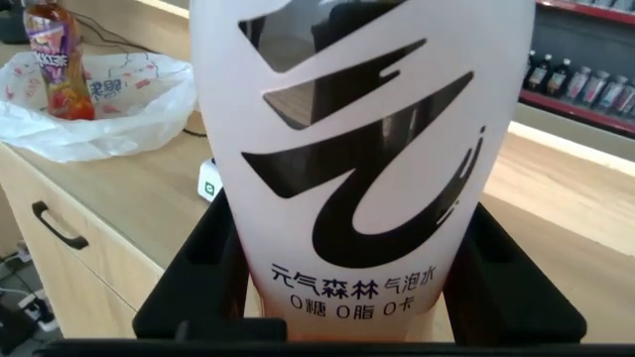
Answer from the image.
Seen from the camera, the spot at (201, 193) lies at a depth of 17.5 in.
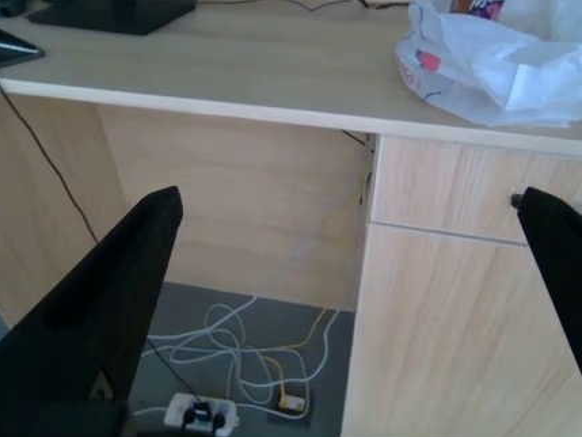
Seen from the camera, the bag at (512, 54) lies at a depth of 14.3 in.
